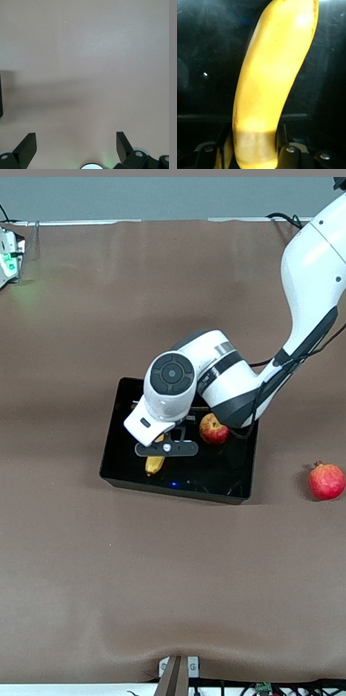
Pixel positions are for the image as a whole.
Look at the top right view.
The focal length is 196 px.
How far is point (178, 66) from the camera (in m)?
0.171
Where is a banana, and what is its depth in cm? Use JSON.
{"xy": [275, 70], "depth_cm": 11.7}
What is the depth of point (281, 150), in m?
0.118
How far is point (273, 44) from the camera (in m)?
0.111
